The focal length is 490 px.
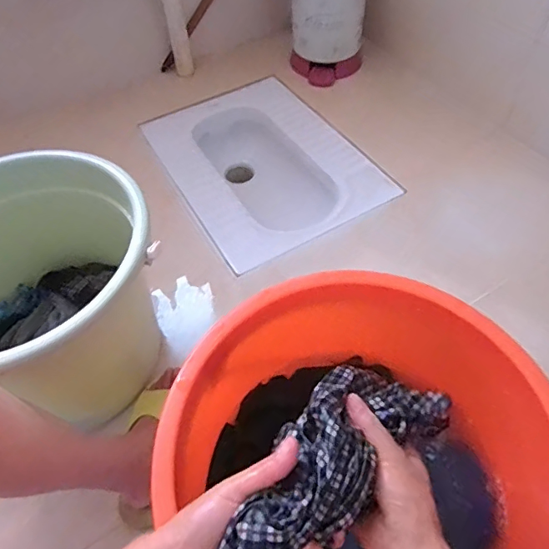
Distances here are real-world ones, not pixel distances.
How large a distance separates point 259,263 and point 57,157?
0.44 m

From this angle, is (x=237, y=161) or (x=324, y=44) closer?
(x=324, y=44)

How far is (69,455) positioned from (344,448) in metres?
0.33

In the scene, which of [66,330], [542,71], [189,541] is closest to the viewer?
[189,541]

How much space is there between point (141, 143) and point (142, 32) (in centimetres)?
33.4

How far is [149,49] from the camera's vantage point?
1.33 metres

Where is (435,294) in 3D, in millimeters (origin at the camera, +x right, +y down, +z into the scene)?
(173, 21, 537)

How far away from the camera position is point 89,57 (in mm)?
1282

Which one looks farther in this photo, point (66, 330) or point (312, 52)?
point (312, 52)

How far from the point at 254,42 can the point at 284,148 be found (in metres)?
0.34

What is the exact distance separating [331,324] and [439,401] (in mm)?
244

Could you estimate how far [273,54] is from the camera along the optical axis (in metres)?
1.40

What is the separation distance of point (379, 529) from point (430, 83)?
1200mm

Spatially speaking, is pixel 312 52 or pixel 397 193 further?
pixel 312 52

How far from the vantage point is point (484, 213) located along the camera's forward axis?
3.703ft

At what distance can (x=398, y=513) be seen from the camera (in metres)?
0.35

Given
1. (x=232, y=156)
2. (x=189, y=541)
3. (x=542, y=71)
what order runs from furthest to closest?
(x=232, y=156) → (x=542, y=71) → (x=189, y=541)

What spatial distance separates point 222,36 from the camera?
4.561 ft

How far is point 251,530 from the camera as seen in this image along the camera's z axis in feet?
1.03

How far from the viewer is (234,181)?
4.673 feet

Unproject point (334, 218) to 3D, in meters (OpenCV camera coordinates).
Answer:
(0.131, -0.126, 1.080)

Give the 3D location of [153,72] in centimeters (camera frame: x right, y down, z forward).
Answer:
(-34.9, -58.2, 137.1)

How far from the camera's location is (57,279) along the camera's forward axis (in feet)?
2.87
